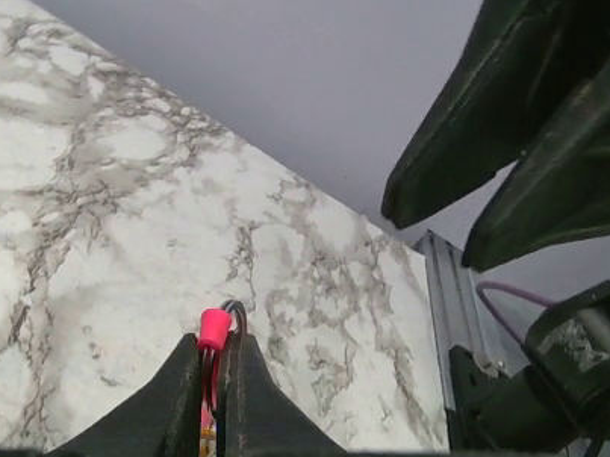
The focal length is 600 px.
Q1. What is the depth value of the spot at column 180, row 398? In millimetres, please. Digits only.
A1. 94

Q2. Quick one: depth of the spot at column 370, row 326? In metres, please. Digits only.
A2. 0.516

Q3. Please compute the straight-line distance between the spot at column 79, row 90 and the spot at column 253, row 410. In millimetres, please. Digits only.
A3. 506

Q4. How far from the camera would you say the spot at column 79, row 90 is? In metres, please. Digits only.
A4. 0.531

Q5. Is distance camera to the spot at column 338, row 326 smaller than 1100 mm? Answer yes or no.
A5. yes

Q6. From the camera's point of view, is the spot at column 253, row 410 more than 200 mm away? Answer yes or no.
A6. no

